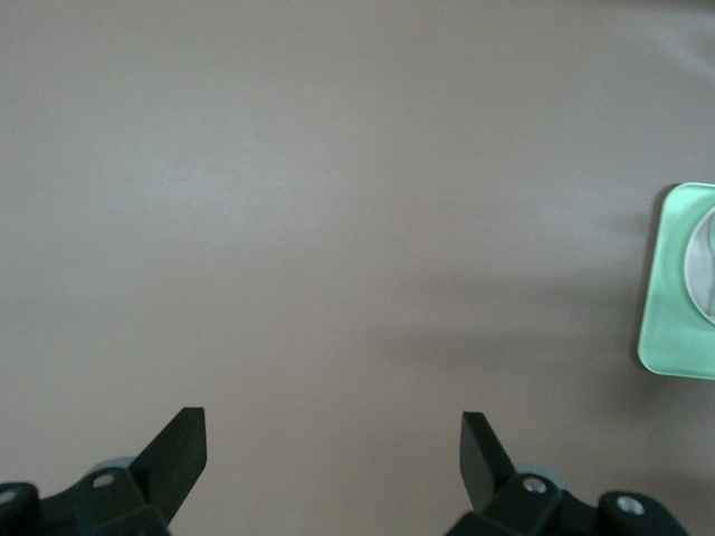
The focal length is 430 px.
Seen from the camera, the tray at pixel (682, 285) lies at a depth of 59.2 centimeters.
As the crow flies, the tray at pixel (682, 285) to the spot at pixel (158, 158) is 73.8 centimeters.
The spot at pixel (118, 240) lies at roughly 59.0 centimeters from the camera.
In camera coordinates, the spot at pixel (63, 481) has a depth of 61.9 centimeters.
The distance from the camera to the spot at pixel (158, 158) comes out to 58.1 centimeters.
The actual distance between the spot at pixel (588, 153) and the spot at pixel (63, 481) is close to 87.2 centimeters.
From the spot at pixel (439, 322) to the spot at pixel (626, 46) it is 44.5 centimeters.
